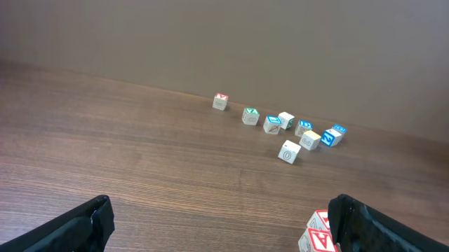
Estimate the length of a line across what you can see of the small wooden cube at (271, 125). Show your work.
Real size ~ 4.0 cm
Edge pixels: (269, 133), (275, 116)
Size in pixels = sqrt((275 - 269)**2 + (133 - 116)**2) = 18 px
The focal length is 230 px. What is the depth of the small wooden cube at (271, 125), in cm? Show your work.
Depth = focal length * real size / size in pixels = 230 * 4.0 / 18 = 51.1 cm
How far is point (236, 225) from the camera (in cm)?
29.2
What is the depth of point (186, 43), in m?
0.560
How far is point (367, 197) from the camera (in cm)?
39.6
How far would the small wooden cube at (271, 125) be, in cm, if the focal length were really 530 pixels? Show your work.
Depth = focal length * real size / size in pixels = 530 * 4.0 / 18 = 117.8 cm
